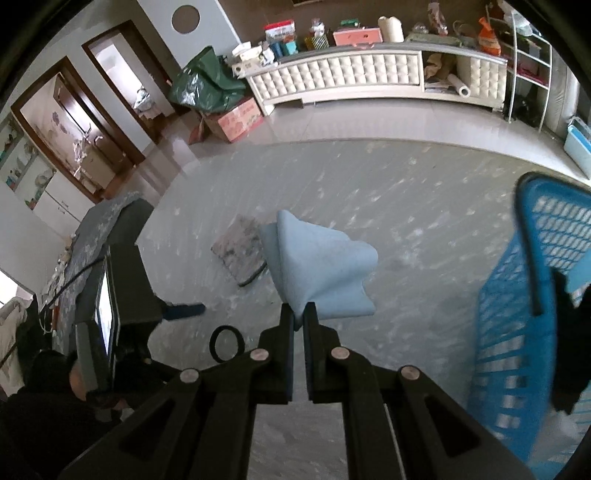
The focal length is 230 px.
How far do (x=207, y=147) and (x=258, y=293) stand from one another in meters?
1.681

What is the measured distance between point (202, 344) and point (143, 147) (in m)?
3.117

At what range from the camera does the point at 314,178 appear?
332 mm

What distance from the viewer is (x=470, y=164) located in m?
0.253

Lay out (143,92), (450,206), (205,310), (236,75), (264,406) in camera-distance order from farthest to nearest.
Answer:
(143,92), (236,75), (205,310), (450,206), (264,406)

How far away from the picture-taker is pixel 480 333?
0.511 feet

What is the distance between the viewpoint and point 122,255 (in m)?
0.140

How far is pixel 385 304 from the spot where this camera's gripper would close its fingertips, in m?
0.121

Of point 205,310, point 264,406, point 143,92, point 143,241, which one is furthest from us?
point 143,92

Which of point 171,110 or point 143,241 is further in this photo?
point 171,110

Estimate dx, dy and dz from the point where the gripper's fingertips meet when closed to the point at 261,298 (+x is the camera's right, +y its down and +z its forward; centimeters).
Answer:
(-4.3, 1.8, 13.2)

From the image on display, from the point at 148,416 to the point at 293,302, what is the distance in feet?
0.310

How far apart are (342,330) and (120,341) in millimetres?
194

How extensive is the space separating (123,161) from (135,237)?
2655mm

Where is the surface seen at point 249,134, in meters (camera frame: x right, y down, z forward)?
(-0.327, -0.810, 1.383)

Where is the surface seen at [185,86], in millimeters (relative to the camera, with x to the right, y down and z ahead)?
(-704, -1041, 1003)

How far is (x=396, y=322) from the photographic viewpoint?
0.652ft

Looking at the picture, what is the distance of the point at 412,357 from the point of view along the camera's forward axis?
6.94 inches

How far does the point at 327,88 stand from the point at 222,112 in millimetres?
724

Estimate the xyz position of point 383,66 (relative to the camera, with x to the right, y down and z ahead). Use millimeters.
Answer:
(493, -1069, 905)

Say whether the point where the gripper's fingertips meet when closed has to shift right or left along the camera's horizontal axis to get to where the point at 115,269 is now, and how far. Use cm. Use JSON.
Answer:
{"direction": "left", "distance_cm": 13.4}

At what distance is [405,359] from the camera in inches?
7.01

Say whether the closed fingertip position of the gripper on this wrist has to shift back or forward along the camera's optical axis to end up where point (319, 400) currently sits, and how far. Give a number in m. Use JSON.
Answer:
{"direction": "back", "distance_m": 0.063}

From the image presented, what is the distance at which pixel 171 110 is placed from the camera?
2.731 meters

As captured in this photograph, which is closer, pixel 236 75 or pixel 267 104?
pixel 236 75

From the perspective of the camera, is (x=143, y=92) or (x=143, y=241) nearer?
(x=143, y=241)

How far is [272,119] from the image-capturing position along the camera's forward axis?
1393 millimetres
